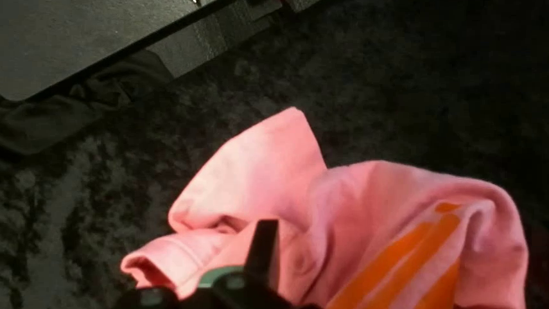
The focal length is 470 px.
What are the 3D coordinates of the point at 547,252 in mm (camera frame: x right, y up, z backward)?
(86, -31, -140)

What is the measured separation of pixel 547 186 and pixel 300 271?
0.408 ft

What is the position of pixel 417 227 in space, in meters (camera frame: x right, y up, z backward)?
(0.050, -0.026, -0.161)

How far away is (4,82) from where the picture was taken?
0.32 m

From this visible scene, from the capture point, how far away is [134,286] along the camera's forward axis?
0.819 feet

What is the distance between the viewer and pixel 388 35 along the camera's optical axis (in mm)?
227

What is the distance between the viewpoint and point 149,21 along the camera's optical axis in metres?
0.30

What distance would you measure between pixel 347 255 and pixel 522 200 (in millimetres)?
94

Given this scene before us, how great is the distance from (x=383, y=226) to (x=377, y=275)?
0.094 ft

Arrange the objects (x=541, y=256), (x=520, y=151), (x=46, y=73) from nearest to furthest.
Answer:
(x=541, y=256)
(x=520, y=151)
(x=46, y=73)

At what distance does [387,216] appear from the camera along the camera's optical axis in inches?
7.04

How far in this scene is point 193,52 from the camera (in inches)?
12.08

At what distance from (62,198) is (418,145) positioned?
0.19m

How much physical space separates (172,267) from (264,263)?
7.8 cm

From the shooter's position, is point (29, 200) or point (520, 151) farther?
point (29, 200)

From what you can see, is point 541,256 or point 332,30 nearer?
point 541,256

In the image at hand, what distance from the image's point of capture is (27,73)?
318 millimetres

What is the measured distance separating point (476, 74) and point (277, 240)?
0.14m

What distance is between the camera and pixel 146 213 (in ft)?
0.82

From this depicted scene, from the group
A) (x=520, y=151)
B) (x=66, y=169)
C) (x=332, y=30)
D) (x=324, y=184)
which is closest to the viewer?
(x=324, y=184)

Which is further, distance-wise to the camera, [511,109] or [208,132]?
[208,132]

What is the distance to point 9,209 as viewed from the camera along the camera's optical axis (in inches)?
10.49

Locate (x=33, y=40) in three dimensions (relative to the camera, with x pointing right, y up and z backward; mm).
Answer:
(-152, 72, -318)
